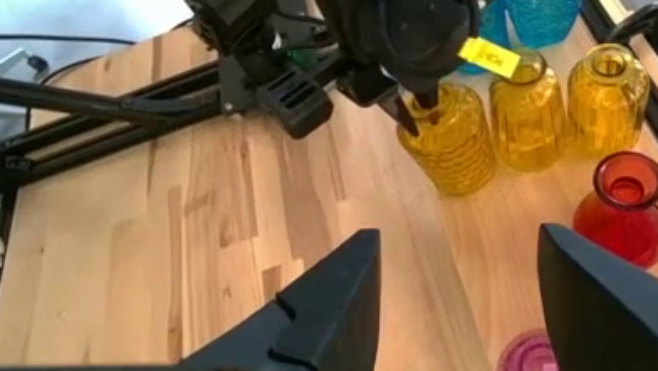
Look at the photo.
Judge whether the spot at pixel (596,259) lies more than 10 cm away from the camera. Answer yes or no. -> no
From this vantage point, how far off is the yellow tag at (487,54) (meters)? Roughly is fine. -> 0.33
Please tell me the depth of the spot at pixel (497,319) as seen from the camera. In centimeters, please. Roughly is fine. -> 41
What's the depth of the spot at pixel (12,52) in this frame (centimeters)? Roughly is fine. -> 239
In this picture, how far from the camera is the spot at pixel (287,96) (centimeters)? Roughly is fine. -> 35
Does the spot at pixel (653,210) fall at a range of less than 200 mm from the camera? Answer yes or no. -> no
